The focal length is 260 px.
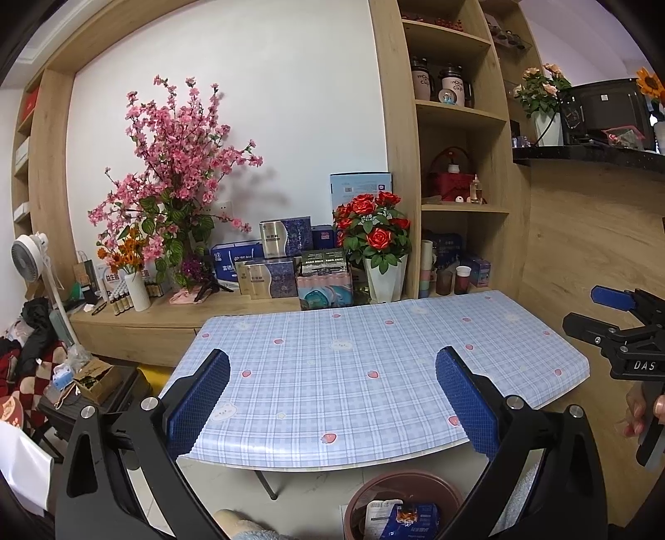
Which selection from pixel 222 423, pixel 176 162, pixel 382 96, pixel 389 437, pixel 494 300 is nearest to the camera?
pixel 389 437

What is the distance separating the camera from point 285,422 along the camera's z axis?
457 mm

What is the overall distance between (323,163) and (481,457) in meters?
1.427

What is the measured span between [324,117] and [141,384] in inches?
58.74

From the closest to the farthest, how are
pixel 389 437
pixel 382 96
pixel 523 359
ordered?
pixel 389 437 → pixel 523 359 → pixel 382 96

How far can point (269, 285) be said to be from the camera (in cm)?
107.0

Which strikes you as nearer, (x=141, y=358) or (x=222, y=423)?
(x=222, y=423)

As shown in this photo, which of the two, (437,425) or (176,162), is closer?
(437,425)

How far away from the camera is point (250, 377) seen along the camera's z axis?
0.591 m

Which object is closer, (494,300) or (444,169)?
(494,300)

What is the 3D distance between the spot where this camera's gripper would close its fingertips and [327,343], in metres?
0.608

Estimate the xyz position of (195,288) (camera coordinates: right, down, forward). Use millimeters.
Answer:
(-667, 59, 1144)

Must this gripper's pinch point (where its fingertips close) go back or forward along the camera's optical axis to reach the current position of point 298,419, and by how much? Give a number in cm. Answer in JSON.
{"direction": "forward", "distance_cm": 33.5}

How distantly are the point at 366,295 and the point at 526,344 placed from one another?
655 mm

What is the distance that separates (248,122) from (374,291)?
0.965 meters

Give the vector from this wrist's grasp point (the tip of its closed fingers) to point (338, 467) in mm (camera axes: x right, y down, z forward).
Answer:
(15, 316, 244)

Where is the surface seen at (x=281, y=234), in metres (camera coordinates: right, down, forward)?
(-0.202, -0.170, 1.032)

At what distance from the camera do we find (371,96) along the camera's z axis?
980 mm

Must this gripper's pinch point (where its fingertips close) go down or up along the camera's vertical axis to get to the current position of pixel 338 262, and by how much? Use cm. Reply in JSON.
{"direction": "up", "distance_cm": 9.0}

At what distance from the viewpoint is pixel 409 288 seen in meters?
0.966

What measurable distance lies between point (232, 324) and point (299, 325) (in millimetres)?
243

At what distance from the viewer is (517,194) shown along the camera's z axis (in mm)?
783

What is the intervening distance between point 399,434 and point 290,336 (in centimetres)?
45.3

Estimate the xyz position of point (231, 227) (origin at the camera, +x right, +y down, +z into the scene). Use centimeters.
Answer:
(-49.4, -24.2, 118.9)

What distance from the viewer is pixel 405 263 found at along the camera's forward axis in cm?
93.8

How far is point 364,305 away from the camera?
918 millimetres

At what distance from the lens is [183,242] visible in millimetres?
1060
